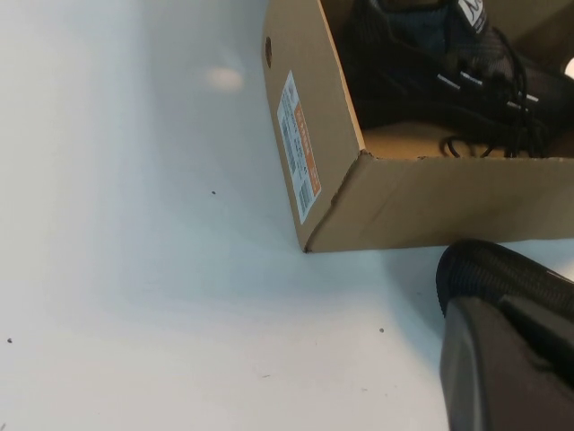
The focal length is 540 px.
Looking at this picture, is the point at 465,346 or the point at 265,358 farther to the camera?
the point at 265,358

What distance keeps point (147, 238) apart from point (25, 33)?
211 millimetres

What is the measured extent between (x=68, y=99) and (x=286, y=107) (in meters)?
0.170

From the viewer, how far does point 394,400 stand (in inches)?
14.67

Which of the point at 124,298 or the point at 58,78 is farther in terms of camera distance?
the point at 58,78

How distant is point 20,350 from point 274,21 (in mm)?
308

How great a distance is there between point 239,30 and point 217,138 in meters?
0.130

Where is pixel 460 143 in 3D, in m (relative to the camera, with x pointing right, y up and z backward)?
(0.161, 0.077, -0.501)

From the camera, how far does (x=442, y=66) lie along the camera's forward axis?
0.435m

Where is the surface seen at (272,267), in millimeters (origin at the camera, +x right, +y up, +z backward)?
(-9, -29, -399)

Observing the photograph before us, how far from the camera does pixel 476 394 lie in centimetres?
7.3

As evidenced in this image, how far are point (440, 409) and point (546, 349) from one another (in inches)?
12.48

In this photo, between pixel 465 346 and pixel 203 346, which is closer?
pixel 465 346

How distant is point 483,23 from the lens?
435 mm

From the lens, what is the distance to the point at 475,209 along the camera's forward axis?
0.387 metres

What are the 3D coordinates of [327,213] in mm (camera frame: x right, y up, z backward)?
(29, 9, -356)

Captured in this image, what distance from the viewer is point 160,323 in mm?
359

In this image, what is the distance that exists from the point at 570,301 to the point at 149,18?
1.358 ft

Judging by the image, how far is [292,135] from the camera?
407 millimetres

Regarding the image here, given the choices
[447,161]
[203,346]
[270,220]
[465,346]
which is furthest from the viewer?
[270,220]

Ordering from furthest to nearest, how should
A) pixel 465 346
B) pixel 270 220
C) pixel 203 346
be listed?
pixel 270 220, pixel 203 346, pixel 465 346

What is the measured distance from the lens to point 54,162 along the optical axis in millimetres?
397

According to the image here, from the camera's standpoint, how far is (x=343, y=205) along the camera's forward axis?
34.6 centimetres
